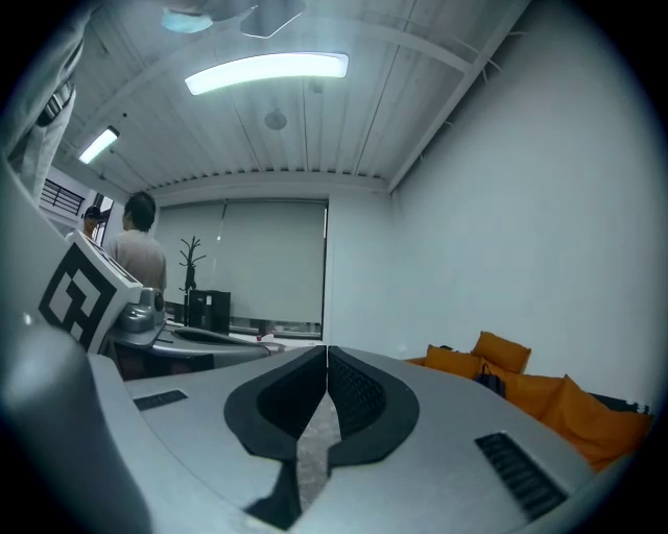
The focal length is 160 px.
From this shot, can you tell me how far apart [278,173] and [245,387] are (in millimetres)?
2685

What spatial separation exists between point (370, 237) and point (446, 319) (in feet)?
4.717

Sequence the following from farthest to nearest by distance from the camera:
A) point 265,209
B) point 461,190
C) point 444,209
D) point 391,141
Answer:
point 265,209
point 391,141
point 444,209
point 461,190

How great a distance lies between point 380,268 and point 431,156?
1552mm

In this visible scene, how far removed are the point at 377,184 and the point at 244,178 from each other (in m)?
2.079

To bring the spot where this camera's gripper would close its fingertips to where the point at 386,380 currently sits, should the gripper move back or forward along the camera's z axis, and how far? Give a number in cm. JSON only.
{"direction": "back", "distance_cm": 4.5}

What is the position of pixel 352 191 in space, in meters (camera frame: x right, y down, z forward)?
(0.303, -1.194, 2.313)

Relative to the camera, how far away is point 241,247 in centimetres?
219.7

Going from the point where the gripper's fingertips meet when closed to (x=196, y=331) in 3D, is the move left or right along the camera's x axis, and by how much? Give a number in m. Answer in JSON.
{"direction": "left", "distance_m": 0.139}

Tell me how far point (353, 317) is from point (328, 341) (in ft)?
1.492

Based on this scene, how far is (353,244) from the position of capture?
217.6 centimetres

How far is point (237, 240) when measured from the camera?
7.243 ft

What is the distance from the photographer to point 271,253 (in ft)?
7.319

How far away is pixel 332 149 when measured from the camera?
1773 millimetres

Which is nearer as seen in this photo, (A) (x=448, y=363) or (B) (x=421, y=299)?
(A) (x=448, y=363)

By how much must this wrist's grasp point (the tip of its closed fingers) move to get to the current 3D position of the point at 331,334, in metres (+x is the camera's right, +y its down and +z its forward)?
(-0.011, 0.813, 1.862)

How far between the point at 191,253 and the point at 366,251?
2402 millimetres

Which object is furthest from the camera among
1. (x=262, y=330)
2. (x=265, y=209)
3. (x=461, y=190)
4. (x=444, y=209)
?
(x=265, y=209)

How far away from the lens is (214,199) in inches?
89.49

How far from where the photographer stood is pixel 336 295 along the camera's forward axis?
80.77 inches

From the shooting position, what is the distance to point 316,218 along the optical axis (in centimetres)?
238.7

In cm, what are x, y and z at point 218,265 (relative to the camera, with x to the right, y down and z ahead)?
(-174.7, -3.7, 211.8)

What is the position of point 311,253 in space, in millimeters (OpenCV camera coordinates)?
(-311, -203, 2290)

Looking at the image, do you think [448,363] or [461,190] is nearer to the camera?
[448,363]

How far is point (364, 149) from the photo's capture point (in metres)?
1.750

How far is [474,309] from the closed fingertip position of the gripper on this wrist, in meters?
1.379

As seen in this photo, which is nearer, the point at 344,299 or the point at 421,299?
the point at 421,299
